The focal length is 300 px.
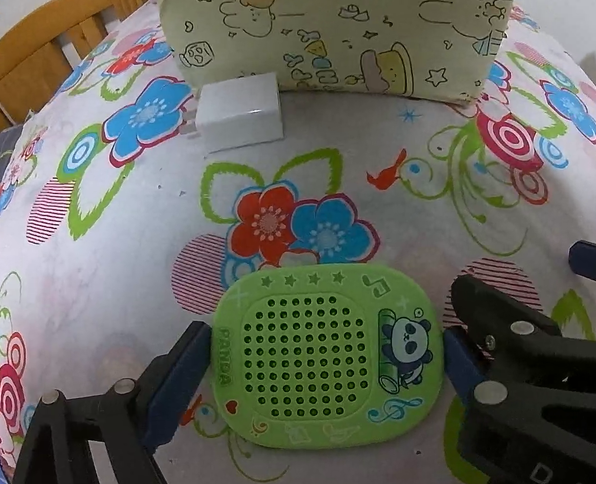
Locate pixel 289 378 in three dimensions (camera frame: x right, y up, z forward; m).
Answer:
(-0.004, -0.050, 0.102)

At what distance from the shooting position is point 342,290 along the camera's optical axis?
0.370 feet

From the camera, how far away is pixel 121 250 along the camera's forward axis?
0.14 metres

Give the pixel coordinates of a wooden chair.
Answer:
(41, 55)

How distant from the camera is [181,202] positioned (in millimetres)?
150

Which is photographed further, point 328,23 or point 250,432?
point 328,23

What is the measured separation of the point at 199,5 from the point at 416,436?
230mm

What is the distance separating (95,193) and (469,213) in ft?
0.73

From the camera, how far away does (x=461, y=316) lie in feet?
0.32

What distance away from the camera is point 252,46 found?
143 millimetres

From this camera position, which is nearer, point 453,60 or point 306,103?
point 453,60

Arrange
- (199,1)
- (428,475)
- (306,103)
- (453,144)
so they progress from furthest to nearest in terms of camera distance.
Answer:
1. (306,103)
2. (453,144)
3. (199,1)
4. (428,475)

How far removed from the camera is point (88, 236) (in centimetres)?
14.8

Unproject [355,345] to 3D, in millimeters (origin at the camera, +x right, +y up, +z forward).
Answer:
(21, -39, 104)

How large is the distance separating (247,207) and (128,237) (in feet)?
0.23

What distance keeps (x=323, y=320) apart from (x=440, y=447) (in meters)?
0.07

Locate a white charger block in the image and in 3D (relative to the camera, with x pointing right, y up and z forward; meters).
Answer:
(241,112), at (-0.030, 0.066, 0.141)

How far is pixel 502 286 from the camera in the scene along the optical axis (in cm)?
11.4

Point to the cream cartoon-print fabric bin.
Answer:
(340, 17)

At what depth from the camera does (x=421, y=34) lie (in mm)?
120
